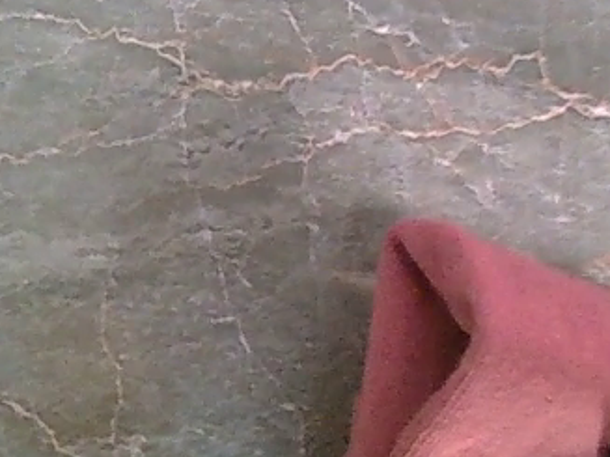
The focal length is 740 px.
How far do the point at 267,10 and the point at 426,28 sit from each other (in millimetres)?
24

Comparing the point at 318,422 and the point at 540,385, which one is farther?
the point at 318,422

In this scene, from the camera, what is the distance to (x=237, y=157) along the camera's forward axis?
0.355ft

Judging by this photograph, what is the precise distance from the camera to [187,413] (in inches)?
4.39

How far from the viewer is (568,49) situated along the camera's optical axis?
0.371 feet

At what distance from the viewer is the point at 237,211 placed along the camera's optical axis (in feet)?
0.358

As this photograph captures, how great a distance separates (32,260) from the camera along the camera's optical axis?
0.106 meters

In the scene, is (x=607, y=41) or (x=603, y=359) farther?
(x=607, y=41)

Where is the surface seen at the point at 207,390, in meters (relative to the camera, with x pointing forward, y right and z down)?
(0.112, -0.014, 0.024)

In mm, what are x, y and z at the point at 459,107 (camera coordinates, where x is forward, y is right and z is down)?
(112, 24, -19)

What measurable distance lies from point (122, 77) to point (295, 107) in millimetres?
25

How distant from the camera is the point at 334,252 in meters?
0.112

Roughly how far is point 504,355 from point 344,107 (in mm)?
43

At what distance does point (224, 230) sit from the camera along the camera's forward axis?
4.30 inches

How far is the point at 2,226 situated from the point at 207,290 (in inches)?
1.16

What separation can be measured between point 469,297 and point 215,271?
3.8 centimetres

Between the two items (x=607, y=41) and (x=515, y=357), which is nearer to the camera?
(x=515, y=357)

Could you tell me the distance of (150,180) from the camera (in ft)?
0.351

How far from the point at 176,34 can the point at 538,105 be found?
0.056m

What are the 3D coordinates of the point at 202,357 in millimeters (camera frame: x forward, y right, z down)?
(111, -15, 19)

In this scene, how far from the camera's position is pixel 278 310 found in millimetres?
112
